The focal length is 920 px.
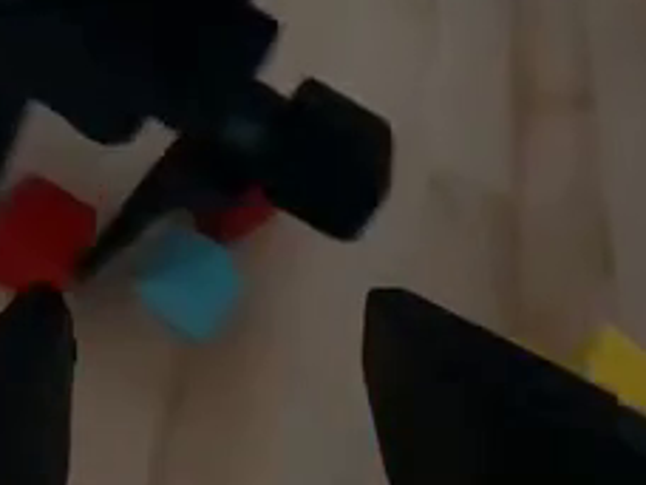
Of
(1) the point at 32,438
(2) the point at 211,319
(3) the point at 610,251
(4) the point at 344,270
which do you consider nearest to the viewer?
(1) the point at 32,438

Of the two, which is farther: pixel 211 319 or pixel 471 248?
pixel 471 248

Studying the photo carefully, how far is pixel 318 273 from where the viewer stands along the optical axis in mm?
380

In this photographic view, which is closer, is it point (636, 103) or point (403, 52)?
point (403, 52)

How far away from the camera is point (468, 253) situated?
418 millimetres

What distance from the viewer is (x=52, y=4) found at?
220mm

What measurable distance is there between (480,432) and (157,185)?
22.7 cm

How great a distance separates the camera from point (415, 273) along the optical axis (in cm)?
40.1

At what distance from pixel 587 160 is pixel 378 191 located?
0.751 ft

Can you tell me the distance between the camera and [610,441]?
75 mm

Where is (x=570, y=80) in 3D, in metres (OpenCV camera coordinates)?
(0.128, -0.086, 0.512)

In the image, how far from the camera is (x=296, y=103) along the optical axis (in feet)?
0.94

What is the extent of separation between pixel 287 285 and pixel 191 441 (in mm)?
79

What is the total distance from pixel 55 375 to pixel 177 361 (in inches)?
9.89

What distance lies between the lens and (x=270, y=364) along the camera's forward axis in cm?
34.9

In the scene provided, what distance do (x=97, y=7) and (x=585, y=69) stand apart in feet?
1.19

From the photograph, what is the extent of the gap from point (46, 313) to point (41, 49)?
16.0 centimetres

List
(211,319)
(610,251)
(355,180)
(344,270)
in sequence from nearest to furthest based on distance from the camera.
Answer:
(355,180), (211,319), (344,270), (610,251)

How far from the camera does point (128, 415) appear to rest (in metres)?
0.32

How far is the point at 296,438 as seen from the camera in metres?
0.34

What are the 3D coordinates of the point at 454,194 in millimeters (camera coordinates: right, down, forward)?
(57, -22, 434)

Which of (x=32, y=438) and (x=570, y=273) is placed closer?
(x=32, y=438)

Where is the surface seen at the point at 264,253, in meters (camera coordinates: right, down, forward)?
(-0.025, 0.004, 0.375)
